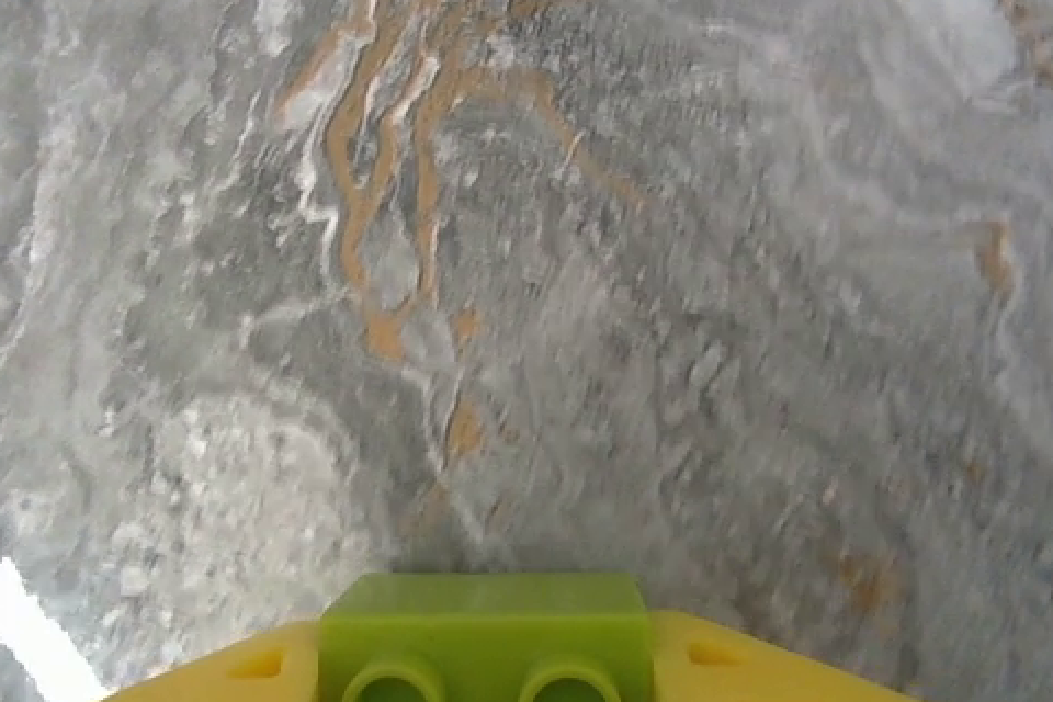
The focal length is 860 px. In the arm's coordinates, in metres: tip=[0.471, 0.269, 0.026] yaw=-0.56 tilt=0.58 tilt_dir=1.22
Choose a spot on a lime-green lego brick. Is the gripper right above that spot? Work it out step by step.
Lime-green lego brick: at (483, 687)
Going straight down, the gripper lands at: (484, 660)
Offset right in the picture ≈ 0.003 m
Offset up in the picture ≈ 0.002 m
Picture right, in the arm's axes = (cos(yaw), sin(yaw)) = (cos(-0.56), sin(-0.56)) = (0.847, -0.531)
Picture up, in the arm's axes = (-sin(yaw), cos(yaw)) = (0.531, 0.847)
Move = offset right × picture right + offset up × picture up = 0.003 × (0.847, -0.531) + 0.002 × (0.531, 0.847) = (0.004, 0.000) m
New position = tip + move = (0.471, 0.269) + (0.004, 0.000) = (0.475, 0.269) m
Distance to move = √(0.004² + 0.000²) = 0.004 m
Lined up (within 0.02 m)? 0.004 < 0.02, so yes
